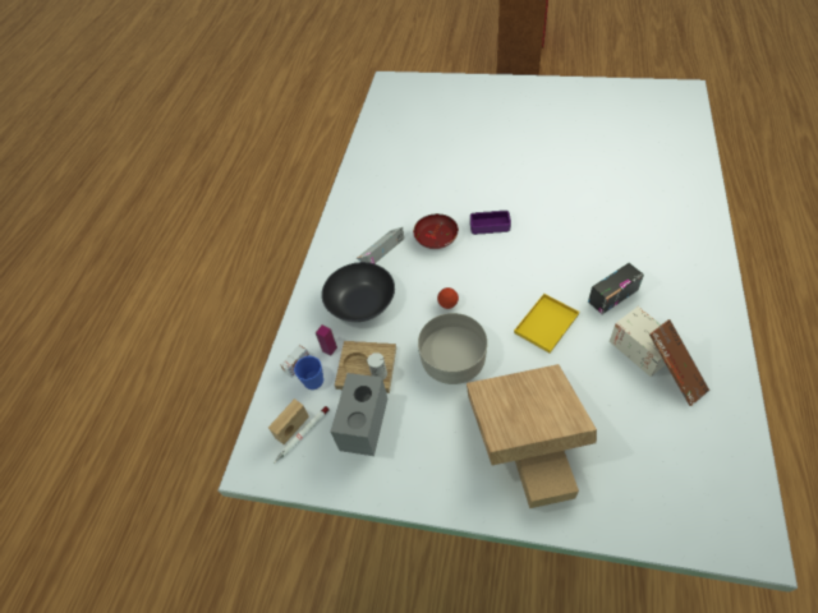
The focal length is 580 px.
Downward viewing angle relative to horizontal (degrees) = 54 deg
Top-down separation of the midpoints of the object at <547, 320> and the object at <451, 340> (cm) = 17.9 cm
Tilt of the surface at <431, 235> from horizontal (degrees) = 0 deg
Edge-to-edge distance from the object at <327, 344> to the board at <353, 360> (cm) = 1.3 cm
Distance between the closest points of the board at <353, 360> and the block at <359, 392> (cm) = 0.7 cm
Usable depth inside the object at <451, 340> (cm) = 4.0 cm
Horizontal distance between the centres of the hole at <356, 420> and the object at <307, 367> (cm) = 14.7 cm
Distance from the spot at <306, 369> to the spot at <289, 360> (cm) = 3.3 cm
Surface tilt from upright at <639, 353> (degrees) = 1 deg
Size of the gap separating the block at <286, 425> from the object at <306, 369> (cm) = 3.5 cm
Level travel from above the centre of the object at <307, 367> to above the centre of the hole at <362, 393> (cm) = 12.2 cm
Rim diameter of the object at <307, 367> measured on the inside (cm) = 4.3 cm
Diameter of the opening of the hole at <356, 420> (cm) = 2.9 cm
